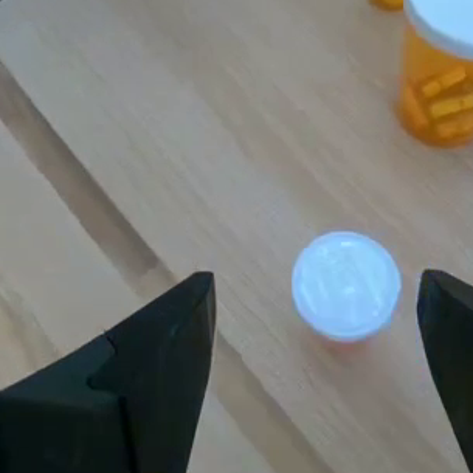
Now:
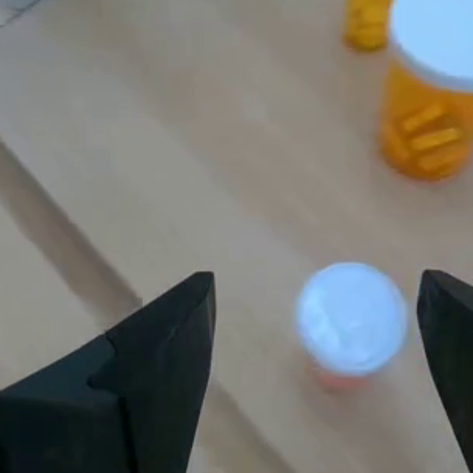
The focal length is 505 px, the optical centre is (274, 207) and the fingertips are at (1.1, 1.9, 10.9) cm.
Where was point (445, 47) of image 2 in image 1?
[466, 11]
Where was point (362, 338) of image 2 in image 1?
[357, 304]
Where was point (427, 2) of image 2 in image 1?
out of view
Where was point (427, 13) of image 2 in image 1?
out of view
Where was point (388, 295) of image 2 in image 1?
[383, 261]
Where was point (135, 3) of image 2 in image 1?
out of view
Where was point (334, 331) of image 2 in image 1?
[330, 298]
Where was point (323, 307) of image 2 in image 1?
[319, 275]
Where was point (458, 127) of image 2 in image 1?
out of view
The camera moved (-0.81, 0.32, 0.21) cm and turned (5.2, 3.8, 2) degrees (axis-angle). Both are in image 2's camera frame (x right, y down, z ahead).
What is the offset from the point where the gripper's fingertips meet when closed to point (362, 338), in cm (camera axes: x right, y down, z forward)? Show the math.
In image 1: (357, 304)
Lens distortion: small
Without the rotation = (357, 304) rotated by (-5.2, -3.8, -2) degrees = (328, 349)
Shift in x = 328 - 362 = -34 px
Pixels from centre = 328 - 274 = 54 px
Depth = (focal length · move right - pixels from centre · move ahead) / shift = (505 · (-0.81) - 54 · 0.21) / (-34) = (-409.05 - 11.34) / (-34) = -420.39 / (-34) = 12.4 cm
Right of the camera = (x - centre x) · depth / focal length = (362 - 274) · 12.4 / 505 = 2.2 cm
Down from the camera = (y - centre y) · depth / focal length = (338 - 207) · 12.4 / 505 = 3.2 cm
Offset = (right, down, depth) - fingertips = (2.2, 3.2, 12.4) - (1.1, 1.9, 10.9) = (1.1, 1.3, 1.5) cm
Between the fingers? no
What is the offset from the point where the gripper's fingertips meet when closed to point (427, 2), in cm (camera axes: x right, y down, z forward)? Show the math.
In image 1: out of view, so can't triangulate
Depth by eye ≈ 15.2 cm
Right of the camera = (x - centre x) · depth / focal length = (427 - 274) · 15.2 / 505 = 4.6 cm
Down from the camera = (y - centre y) · depth / focal length = (2 - 207) · 15.2 / 505 = -6.2 cm
Offset = (right, down, depth) - fingertips = (4.6, -6.2, 15.2) - (1.1, 1.9, 10.9) = (3.5, -8.1, 4.3) cm
Between the fingers? no
